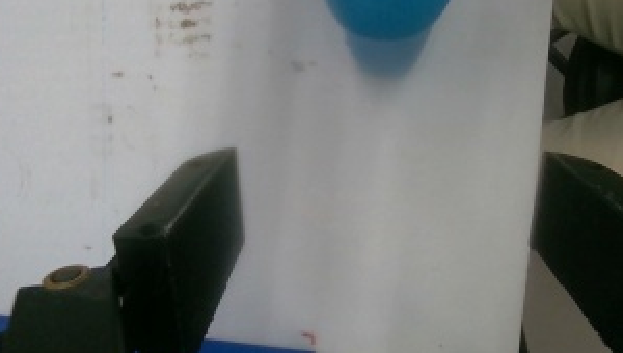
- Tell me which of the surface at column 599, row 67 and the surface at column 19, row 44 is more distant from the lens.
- the surface at column 599, row 67
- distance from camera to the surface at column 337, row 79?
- 297 millimetres
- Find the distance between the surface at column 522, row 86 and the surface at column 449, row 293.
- 147 millimetres
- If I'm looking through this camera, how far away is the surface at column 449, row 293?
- 304 millimetres
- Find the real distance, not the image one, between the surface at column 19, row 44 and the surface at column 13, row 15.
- 20 millimetres
